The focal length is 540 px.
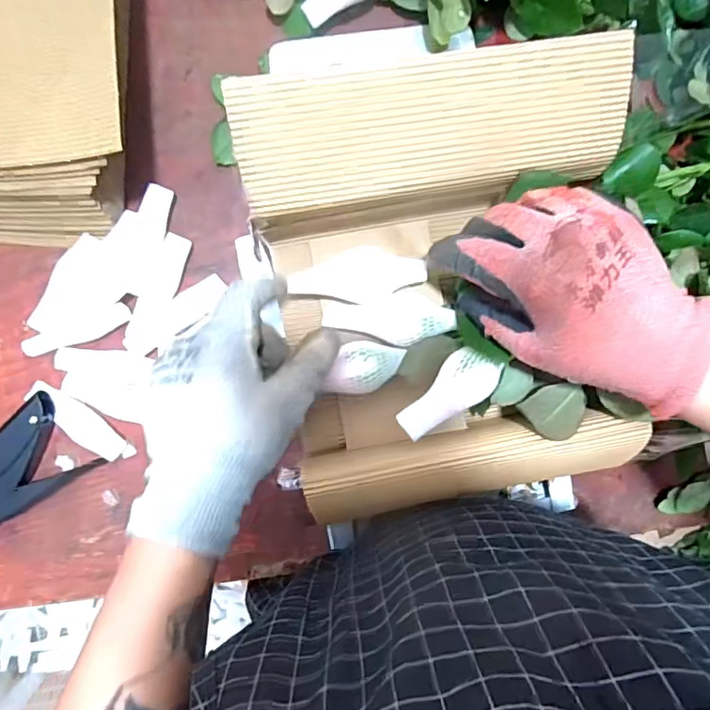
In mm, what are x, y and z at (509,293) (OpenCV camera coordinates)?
(77, -30, 267)

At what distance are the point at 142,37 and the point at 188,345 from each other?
347 mm

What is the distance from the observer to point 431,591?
225mm

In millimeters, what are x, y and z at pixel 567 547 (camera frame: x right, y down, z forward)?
(107, 97, 258)

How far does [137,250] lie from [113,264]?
0.88 inches

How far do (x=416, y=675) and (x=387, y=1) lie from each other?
1.680 feet

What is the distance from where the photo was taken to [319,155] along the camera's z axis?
314 mm

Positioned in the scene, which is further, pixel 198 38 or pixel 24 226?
pixel 198 38

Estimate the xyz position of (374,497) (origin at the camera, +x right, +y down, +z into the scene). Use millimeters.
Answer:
(13, 87, 322)

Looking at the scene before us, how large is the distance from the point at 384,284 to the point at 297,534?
0.817 feet

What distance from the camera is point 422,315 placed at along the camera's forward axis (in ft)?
1.077

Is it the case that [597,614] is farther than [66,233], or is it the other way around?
[66,233]

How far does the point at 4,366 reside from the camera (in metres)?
0.466

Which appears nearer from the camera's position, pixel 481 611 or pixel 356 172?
pixel 481 611

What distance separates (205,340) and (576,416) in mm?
213

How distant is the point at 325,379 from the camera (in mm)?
317

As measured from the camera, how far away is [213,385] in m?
0.273

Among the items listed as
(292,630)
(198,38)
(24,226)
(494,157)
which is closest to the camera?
(292,630)

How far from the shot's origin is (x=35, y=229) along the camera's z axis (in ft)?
1.481

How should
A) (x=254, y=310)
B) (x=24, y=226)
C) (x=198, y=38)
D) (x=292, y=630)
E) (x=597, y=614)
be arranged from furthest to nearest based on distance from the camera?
(x=198, y=38) → (x=24, y=226) → (x=254, y=310) → (x=292, y=630) → (x=597, y=614)

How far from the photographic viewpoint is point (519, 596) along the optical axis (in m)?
0.211

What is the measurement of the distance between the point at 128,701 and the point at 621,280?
1.021 ft

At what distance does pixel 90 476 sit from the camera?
0.471 m
